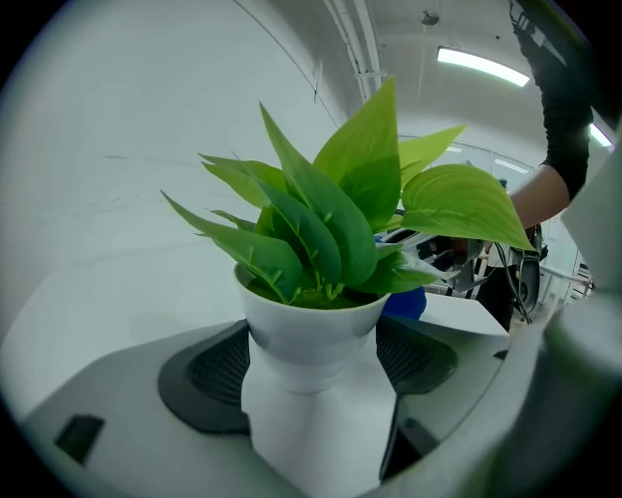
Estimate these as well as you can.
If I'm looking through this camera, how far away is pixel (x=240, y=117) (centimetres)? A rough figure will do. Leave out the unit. 54
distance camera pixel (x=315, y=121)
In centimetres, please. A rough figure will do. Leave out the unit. 110
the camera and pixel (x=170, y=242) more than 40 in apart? no
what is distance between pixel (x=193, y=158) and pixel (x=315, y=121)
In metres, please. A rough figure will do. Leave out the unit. 1.14
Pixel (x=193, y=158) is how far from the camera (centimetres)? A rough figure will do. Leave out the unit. 43
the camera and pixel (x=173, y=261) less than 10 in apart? no
